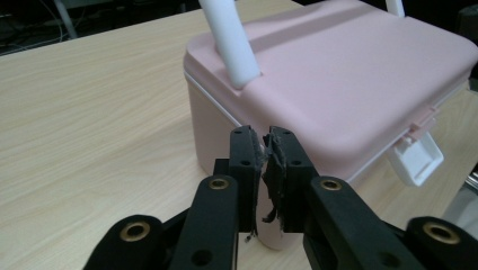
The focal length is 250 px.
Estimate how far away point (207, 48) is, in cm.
17.9
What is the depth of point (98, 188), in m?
0.26
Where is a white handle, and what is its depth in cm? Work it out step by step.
Position in the image: (235, 48)
Edge pixels: (217, 45), (245, 34)
Span in pixels = √((245 − 217)² + (45 − 34)²) = 30 px
Real span ≈ 1.8 cm
Distance = focal length × real span ÷ span in pixels = 250 × 1.8 ÷ 30 = 15.0 cm
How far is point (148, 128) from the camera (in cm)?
32.3
